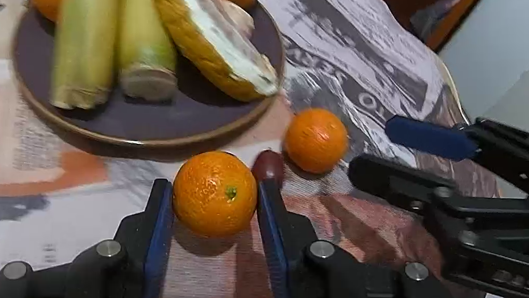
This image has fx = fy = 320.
Question: Tell me the width of the orange near (215, 189) in the real world. A rough figure will do.
Answer: 3 cm

Question: how far away is the orange near (215, 189) from the camera in this shot
A rough figure will do.
Answer: 11 cm

Question: Give me the depth of the dark purple plate. A rough figure will do.
Answer: 19 cm

Question: What's the 3D distance the orange near (215, 189) to the dark purple plate near (197, 113)? A rough figure will do.
Answer: 8 cm

